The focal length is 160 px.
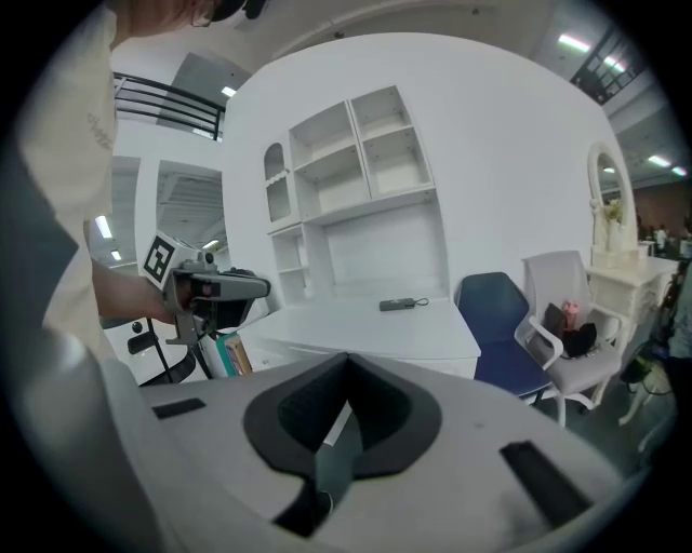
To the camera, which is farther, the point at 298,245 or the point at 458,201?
the point at 298,245

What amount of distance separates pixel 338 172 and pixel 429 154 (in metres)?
0.593

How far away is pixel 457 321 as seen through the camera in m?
0.503

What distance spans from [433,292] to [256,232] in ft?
5.010

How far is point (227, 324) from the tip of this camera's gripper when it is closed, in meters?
0.225

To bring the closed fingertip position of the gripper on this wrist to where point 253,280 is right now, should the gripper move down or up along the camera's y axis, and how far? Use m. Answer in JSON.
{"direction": "up", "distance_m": 0.041}

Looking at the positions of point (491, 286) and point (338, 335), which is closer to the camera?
point (338, 335)

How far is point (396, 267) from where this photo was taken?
971mm

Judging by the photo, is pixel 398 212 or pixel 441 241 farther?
pixel 398 212

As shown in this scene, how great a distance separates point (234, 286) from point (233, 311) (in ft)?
0.201

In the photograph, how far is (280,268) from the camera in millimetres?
1067

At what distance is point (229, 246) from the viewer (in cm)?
166.6

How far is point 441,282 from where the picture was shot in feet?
2.834

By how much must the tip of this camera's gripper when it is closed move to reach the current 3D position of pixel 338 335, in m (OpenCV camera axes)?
(-0.022, 0.191, 0.487)

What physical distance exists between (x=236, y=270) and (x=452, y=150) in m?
1.628

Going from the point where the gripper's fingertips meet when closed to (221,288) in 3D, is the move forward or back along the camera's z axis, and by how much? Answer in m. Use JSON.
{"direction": "forward", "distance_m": 0.075}

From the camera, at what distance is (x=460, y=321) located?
1.629 feet

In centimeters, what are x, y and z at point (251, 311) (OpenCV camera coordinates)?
(-72.5, 30.6, 111.3)

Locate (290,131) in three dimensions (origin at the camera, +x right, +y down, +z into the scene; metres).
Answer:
(-0.366, -0.915, 0.829)

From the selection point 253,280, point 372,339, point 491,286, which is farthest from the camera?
point 491,286

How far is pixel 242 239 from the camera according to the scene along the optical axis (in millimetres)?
1524

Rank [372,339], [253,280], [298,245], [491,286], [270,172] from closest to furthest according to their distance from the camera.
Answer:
[253,280] < [372,339] < [491,286] < [270,172] < [298,245]

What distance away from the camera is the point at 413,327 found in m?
0.543

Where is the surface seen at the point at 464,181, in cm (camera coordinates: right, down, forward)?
(65.8, -50.2, 72.1)

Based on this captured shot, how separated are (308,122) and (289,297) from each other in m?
1.176

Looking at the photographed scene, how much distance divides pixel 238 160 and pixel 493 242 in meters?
2.408

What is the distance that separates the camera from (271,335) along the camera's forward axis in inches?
25.97
